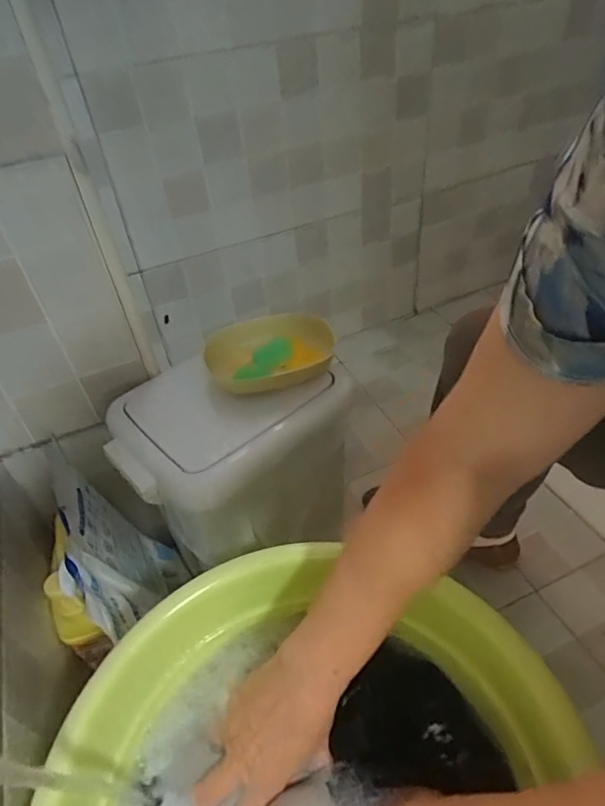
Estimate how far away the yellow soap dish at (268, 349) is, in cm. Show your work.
Edges: (207, 370), (334, 338)
True span ≈ 15.0 cm
Apparent span = √((334 − 207)² + (370 − 338)²) = 131 px
Focal length ≈ 510 px
Depth = focal length × true span ÷ apparent span = 510 × 15.0 ÷ 131 = 58.4 cm
